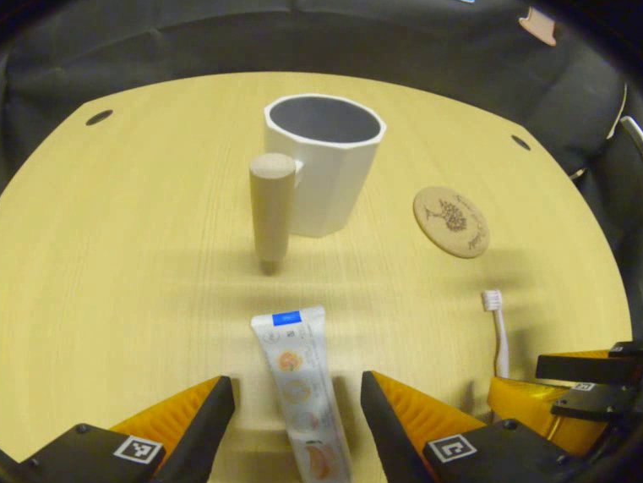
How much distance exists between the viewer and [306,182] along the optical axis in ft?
0.595

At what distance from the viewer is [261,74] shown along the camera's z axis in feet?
1.511

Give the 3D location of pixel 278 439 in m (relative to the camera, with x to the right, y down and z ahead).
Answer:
(-0.026, 0.148, 0.130)

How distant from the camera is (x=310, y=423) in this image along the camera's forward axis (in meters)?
0.130

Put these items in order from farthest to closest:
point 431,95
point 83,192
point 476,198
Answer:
point 431,95
point 476,198
point 83,192

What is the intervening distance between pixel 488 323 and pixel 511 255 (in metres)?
0.113

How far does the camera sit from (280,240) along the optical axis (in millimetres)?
168

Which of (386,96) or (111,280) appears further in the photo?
(386,96)

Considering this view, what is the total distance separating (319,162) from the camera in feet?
0.552

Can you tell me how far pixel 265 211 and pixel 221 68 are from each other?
2.015 feet

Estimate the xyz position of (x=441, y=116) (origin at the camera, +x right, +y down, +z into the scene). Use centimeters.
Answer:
(24.5, -29.1, 45.0)

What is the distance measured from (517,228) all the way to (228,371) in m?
0.379

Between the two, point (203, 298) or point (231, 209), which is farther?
point (231, 209)

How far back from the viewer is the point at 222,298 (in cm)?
18.5

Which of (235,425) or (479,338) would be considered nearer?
(235,425)

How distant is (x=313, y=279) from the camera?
8.20 inches

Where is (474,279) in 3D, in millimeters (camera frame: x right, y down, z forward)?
(154, 39, 236)

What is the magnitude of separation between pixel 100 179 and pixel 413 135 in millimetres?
441

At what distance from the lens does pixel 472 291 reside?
0.746 feet

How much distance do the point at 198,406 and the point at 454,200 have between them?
0.331 m

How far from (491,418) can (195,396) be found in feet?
0.790

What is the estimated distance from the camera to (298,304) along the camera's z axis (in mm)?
192

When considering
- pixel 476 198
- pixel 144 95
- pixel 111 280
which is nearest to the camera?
pixel 111 280
